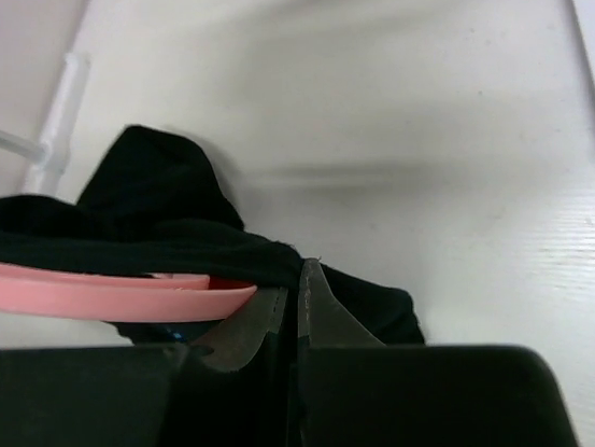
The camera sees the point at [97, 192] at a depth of 46.7 centimeters.
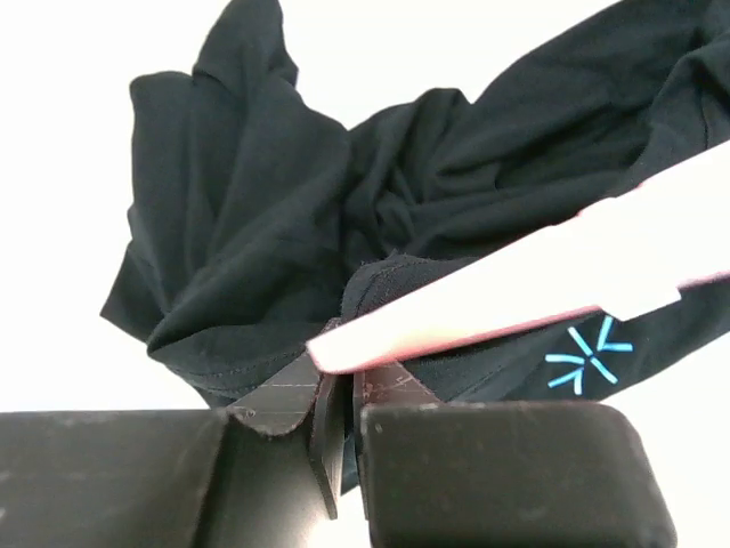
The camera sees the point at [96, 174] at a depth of 31.1 centimeters.
